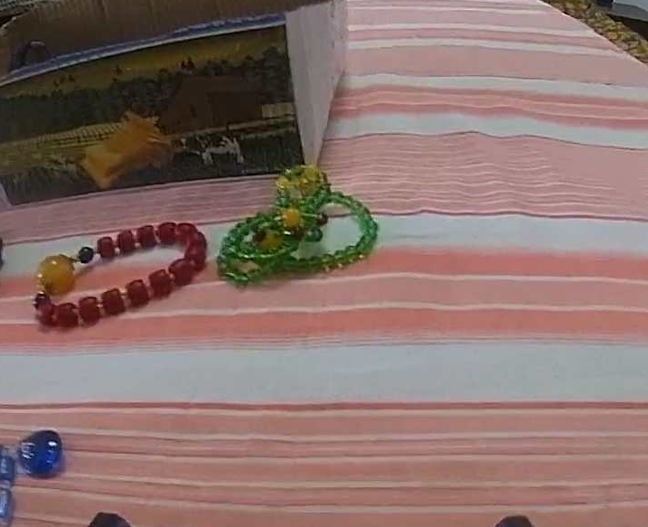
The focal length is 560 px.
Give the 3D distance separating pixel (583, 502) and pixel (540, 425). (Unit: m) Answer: Around 0.029 m.
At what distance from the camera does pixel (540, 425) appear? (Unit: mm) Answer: Around 154 mm.
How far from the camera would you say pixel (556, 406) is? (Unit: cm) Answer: Around 15.8 cm.
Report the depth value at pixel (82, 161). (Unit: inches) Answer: Around 11.3 in.
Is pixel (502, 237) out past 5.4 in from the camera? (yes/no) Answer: Yes.
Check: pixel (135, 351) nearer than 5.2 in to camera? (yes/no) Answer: No.
